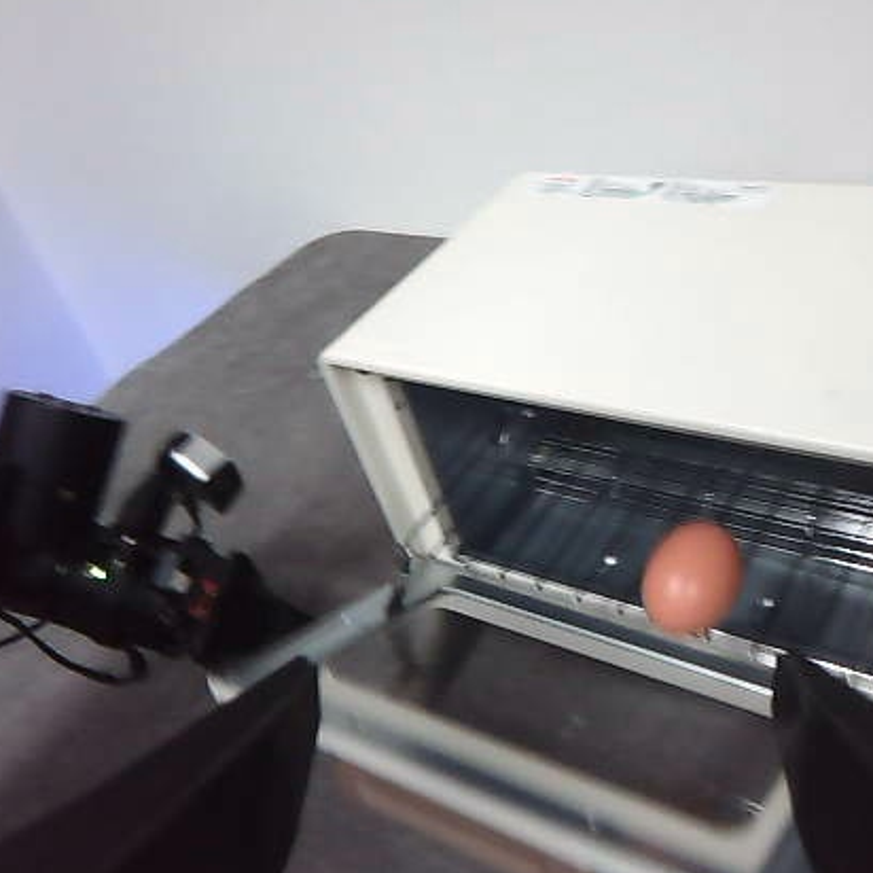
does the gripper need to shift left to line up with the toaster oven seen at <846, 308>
No
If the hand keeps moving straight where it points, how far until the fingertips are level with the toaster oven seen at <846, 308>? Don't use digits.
Thirty-two centimetres
